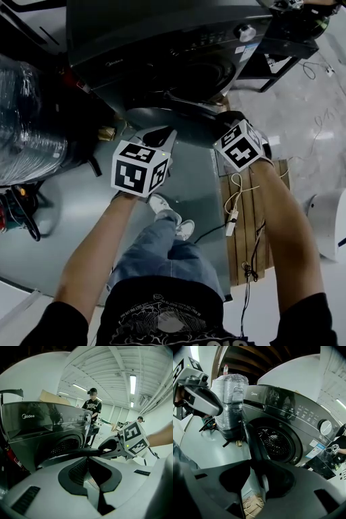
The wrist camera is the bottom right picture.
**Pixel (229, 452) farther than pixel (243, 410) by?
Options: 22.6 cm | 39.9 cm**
39.9 cm

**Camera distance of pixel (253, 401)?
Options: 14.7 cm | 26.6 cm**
26.6 cm

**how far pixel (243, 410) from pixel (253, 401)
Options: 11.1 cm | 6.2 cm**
11.1 cm

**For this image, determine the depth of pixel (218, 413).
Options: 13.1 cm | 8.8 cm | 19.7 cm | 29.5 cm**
8.8 cm

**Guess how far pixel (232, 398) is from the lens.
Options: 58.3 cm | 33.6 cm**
58.3 cm

